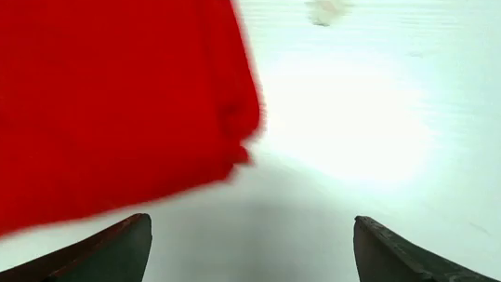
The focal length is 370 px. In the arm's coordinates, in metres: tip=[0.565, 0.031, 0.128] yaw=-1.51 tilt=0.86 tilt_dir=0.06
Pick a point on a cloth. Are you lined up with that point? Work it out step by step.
Cloth: at (116, 98)
Spot straight below the gripper: (257, 203)
Offset right in the picture ≈ -0.100 m
Offset up in the picture ≈ 0.075 m
Picture right, in the arm's axes = (cos(yaw), sin(yaw)) = (cos(-1.51), sin(-1.51)) = (0.061, -0.998)
Picture up, in the arm's axes = (-sin(yaw), cos(yaw)) = (0.998, 0.061)
Move = offset right × picture right + offset up × picture up = -0.100 × (0.061, -0.998) + 0.075 × (0.998, 0.061) = (0.069, 0.104) m
Target = tip + move = (0.565, 0.031) + (0.069, 0.104) = (0.634, 0.135) m
Length of the move = √(0.069² + 0.104²) = 0.125 m
Lined up (within 0.02 m)? 0.125 ≥ 0.02, so no
